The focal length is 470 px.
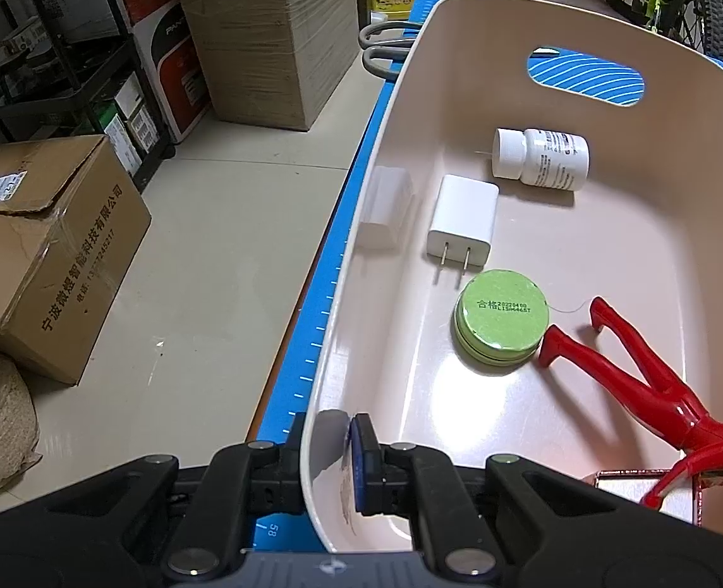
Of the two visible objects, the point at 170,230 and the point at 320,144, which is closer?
the point at 170,230

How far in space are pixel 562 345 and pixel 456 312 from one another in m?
0.058

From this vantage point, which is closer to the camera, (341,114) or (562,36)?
(562,36)

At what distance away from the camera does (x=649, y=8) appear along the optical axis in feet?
2.661

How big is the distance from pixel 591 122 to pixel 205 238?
75.2cm

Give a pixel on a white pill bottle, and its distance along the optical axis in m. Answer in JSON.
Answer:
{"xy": [541, 159], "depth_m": 0.273}

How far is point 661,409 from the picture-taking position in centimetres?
17.2

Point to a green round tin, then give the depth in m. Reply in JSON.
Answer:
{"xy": [500, 317], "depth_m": 0.228}

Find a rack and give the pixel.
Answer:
(67, 44)

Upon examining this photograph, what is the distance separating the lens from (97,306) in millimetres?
747

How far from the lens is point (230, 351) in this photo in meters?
0.755

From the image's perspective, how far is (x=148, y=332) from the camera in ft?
2.528

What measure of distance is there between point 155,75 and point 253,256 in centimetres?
45.9

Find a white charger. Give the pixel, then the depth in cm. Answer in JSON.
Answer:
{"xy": [462, 221], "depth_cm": 25.6}

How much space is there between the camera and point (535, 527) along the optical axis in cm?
6.2

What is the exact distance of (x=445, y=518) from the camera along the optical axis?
6.8 centimetres

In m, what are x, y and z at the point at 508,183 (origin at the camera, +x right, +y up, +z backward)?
(0.099, 0.075, -0.301)

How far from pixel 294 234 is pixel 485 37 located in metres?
0.658

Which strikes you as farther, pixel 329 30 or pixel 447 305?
pixel 329 30

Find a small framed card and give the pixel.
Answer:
(617, 483)

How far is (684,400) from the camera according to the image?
16.7 cm

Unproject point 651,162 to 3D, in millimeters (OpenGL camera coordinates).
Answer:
(205, 94, -277)
